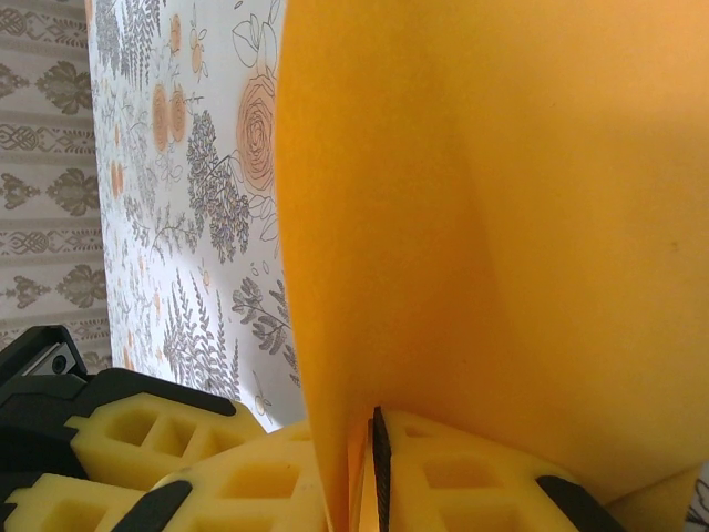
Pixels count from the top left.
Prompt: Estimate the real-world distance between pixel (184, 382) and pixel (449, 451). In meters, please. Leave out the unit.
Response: 0.240

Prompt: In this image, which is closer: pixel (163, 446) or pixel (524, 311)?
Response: pixel (524, 311)

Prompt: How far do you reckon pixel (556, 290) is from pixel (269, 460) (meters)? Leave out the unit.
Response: 0.053

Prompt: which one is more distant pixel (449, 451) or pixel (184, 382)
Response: pixel (184, 382)

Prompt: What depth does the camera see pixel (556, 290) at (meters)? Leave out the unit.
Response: 0.067

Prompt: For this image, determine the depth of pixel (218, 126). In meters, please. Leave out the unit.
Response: 0.182

